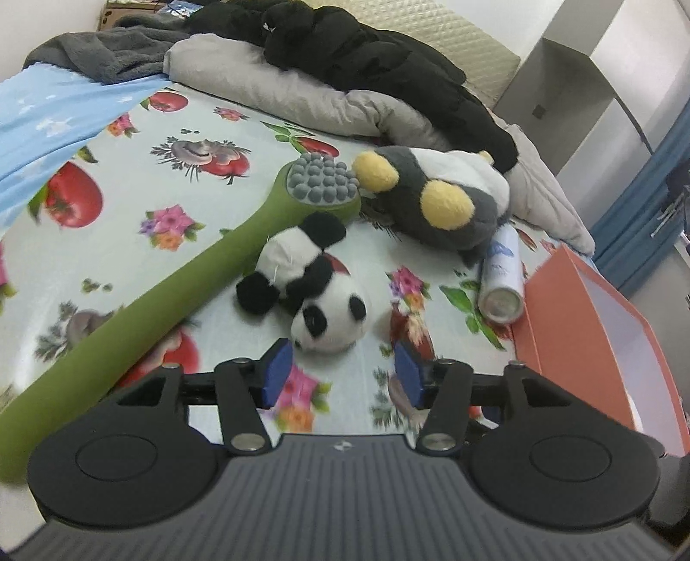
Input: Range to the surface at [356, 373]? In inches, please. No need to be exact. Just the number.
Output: 10
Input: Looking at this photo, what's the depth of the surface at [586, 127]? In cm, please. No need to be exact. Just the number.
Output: 144
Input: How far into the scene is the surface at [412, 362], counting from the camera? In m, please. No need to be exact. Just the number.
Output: 0.12
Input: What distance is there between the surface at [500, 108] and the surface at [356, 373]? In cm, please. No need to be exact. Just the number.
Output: 216
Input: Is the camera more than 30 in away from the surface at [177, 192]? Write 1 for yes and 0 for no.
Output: 0
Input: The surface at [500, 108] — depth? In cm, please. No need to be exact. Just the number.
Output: 176
